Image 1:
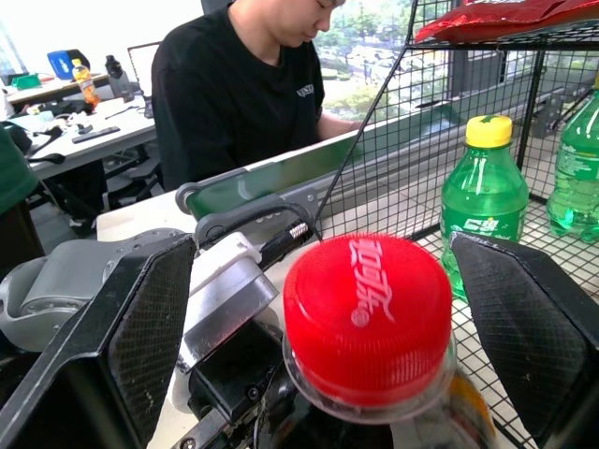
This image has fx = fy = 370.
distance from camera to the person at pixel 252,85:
29.8 inches
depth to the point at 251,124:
30.8 inches
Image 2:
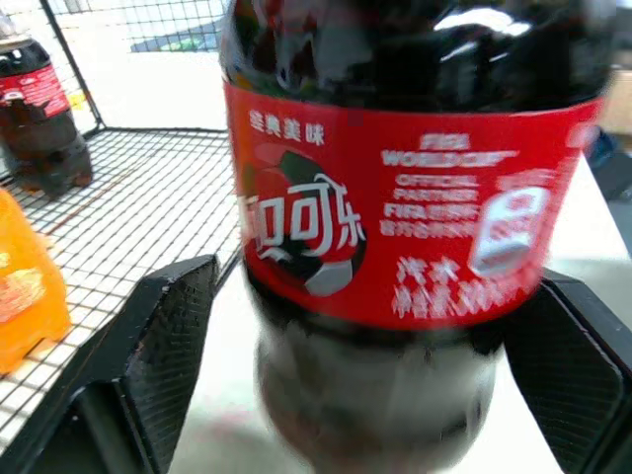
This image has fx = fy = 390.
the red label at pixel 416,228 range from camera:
2.1 inches
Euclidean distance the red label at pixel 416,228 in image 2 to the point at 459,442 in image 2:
2.4 inches
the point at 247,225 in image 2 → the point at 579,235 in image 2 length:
9.7 inches
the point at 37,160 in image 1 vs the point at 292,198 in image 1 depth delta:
26.6 inches
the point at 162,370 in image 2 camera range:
2.6 inches
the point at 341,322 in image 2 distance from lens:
2.6 inches
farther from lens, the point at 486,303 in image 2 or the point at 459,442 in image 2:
The point at 459,442 in image 2
